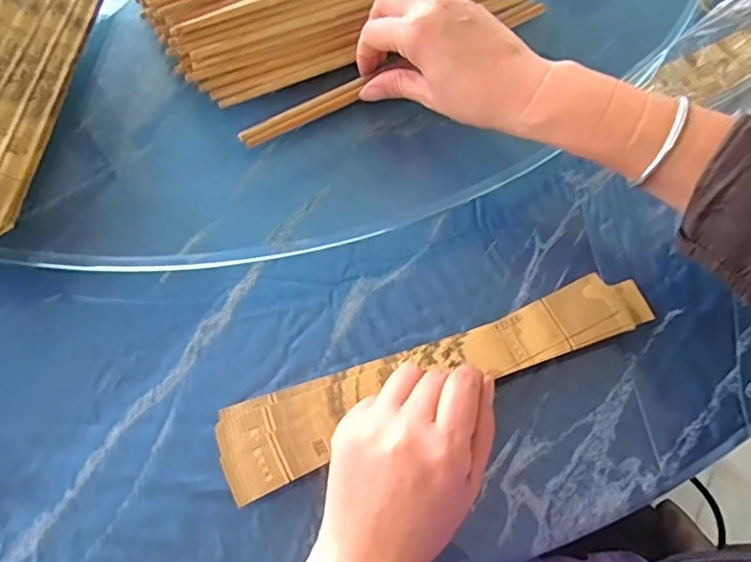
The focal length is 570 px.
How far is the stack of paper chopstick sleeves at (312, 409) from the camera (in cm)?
35.4
